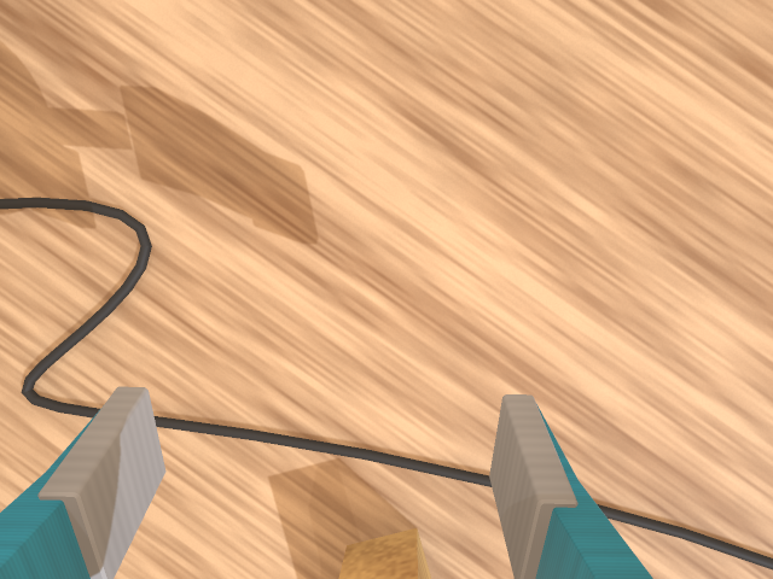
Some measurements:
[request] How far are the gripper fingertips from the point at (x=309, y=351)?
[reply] approx. 9.9 centimeters
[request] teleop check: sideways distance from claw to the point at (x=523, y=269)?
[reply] 7.1 centimeters right
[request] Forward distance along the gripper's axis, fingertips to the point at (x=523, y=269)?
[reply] approx. 10.0 centimeters
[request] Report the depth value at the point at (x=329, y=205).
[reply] approx. 21.5 centimeters
